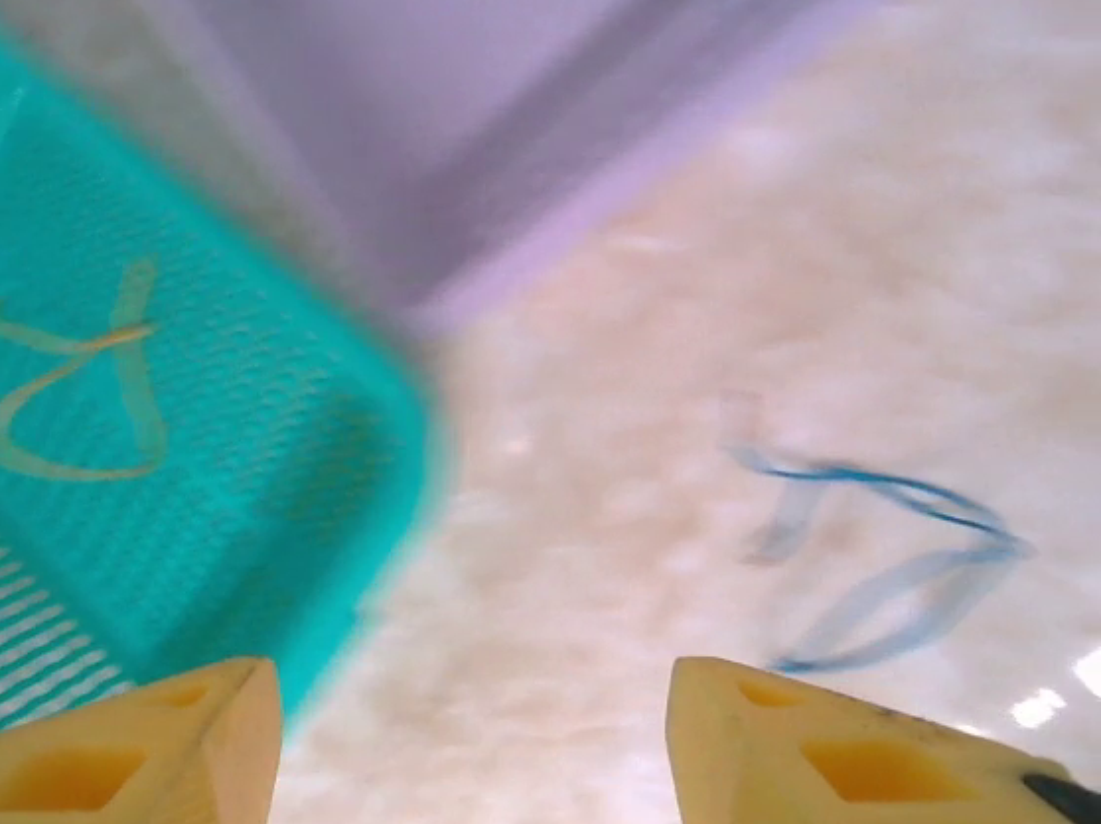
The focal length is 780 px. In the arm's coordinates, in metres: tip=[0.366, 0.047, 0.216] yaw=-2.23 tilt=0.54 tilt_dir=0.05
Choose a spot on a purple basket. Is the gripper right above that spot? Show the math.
Purple basket: at (458, 89)
Spot straight below the gripper: (676, 471)
Gap right in the picture ~ -0.083 m
Gap up in the picture ~ 0.147 m
Picture right, in the arm's axes = (cos(yaw), sin(yaw)) = (cos(-2.23), sin(-2.23)) = (-0.612, -0.790)
Picture up, in the arm's axes = (-sin(yaw), cos(yaw)) = (0.790, -0.612)
Move = gap right * picture right + gap up * picture up = -0.083 * (-0.612, -0.790) + 0.147 * (0.790, -0.612) = (0.167, -0.024) m
Goal = tip + move = (0.366, 0.047) + (0.167, -0.024) = (0.533, 0.023) m
Length of the move = sqrt(0.167**2 + (-0.024)**2) = 0.169 m
Lined up (within 0.02 m)? 0.169 >= 0.02, so no
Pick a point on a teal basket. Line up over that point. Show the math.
Teal basket: at (6, 596)
Spot straight below the gripper: (676, 471)
Gap right in the picture ~ -0.302 m
Gap up in the picture ~ -0.067 m
Picture right, in the arm's axes = (cos(yaw), sin(yaw)) = (cos(-2.23), sin(-2.23)) = (-0.612, -0.790)
Picture up, in the arm's axes = (-sin(yaw), cos(yaw)) = (0.790, -0.612)
Move = gap right * picture right + gap up * picture up = -0.302 * (-0.612, -0.790) + (-0.067) * (0.790, -0.612) = (0.132, 0.280) m
Goal = tip + move = (0.366, 0.047) + (0.132, 0.280) = (0.498, 0.327) m
Length of the move = sqrt(0.132**2 + 0.280**2) = 0.310 m
Lined up before moving (within 0.02 m)? 0.310 >= 0.02, so no
